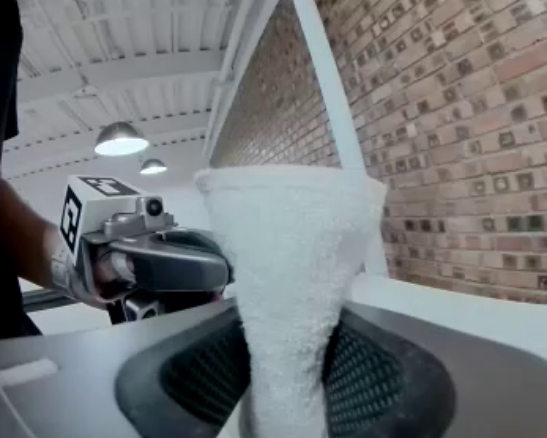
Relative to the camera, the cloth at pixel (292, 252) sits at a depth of 8.0 cm.
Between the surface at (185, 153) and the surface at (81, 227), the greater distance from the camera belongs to the surface at (185, 153).
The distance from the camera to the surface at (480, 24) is 39.3 cm.
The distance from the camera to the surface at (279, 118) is 169.7 cm.
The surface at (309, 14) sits 81.8 cm from the camera.
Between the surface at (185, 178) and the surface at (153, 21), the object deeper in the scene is the surface at (185, 178).
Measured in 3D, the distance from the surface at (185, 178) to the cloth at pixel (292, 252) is 503.7 cm.
